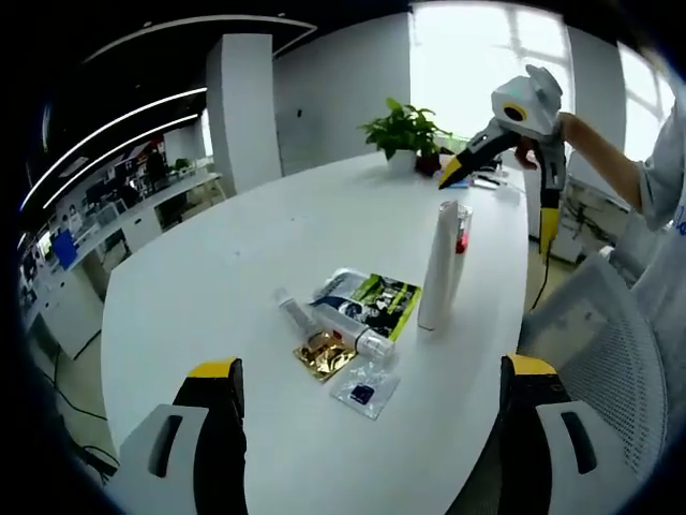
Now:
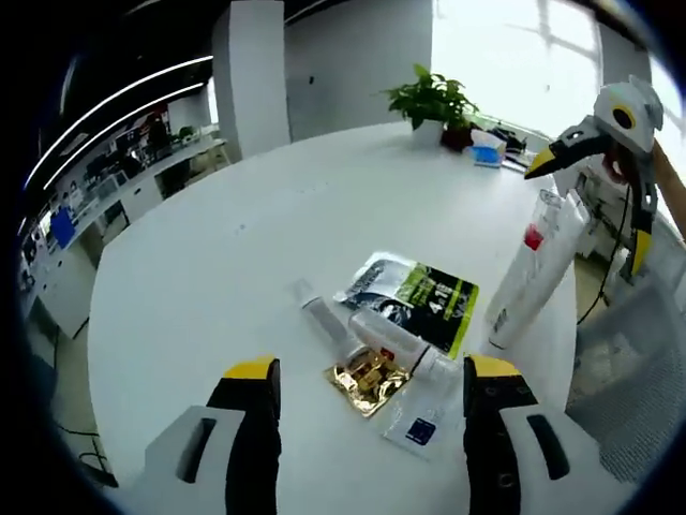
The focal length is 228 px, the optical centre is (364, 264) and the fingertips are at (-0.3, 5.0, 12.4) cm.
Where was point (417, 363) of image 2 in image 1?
[357, 340]
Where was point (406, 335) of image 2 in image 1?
[353, 322]
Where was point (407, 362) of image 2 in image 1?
[351, 340]
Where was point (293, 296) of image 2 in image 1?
[273, 301]
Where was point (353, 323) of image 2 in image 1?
[314, 314]
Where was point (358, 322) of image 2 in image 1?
[318, 313]
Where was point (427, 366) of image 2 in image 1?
[364, 342]
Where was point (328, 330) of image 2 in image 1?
[296, 319]
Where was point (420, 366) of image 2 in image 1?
[359, 342]
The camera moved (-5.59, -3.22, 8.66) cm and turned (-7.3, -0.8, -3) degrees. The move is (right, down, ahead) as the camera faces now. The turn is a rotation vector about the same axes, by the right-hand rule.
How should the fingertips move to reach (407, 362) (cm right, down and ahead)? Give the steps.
Match in image 1: (351, 340)
Lens distortion: too large to triangulate
Depth ≈ 19.1 cm
Right of the camera ≈ 3.9 cm
Down from the camera ≈ 8.9 cm
Offset = (right, down, depth) - fingertips = (3.9, 8.9, 19.1) - (-0.3, 5.0, 12.4) = (4.2, 3.9, 6.7) cm
Between the fingers? no
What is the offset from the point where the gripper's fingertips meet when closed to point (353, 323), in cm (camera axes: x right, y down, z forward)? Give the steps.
Match in image 1: (314, 314)
Lens distortion: small
Without the rotation = (314, 314) rotated by (7.3, 0.8, 3) degrees = (316, 282)
Disparity in y = 282 - 323 = -41 px
Pixels from centre = 282 - 264 = 18 px
Depth = (focal length × move down - pixels from centre × move ahead) / disparity = (228 × (-3.22) - 18 × 8.66) / (-41) = (-734.16 - 155.88) / (-41) = -890.04 / (-41) = 21.7 cm
Right of the camera ≈ -1.1 cm
Down from the camera ≈ 5.8 cm
Offset = (right, down, depth) - fingertips = (-1.1, 5.8, 21.7) - (-0.3, 5.0, 12.4) = (-0.8, 0.8, 9.3) cm
Between the fingers? no
